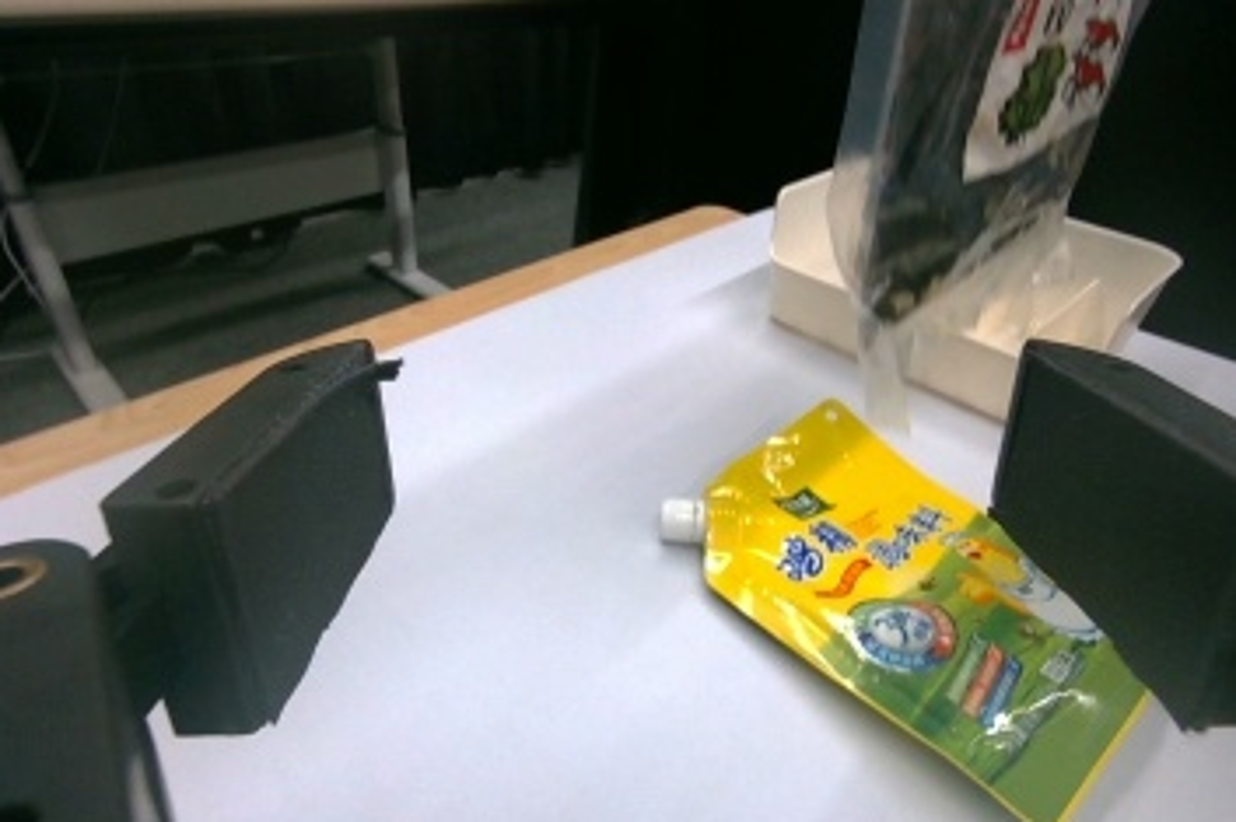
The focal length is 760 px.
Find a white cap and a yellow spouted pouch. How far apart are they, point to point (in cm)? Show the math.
White cap: at (681, 515), depth ≈ 35.4 cm
Yellow spouted pouch: at (863, 561), depth ≈ 34.3 cm
Gap in the image plane ≈ 8.4 cm
Depth gap = 35.4 − 34.3 = 1.1 cm
Distance = √(gap in the image plane² + depth gap²) = √(8.4² + 1.1²) = 8.5 cm
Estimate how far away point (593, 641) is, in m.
0.313
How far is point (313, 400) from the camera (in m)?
0.082
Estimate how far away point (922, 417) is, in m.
0.473
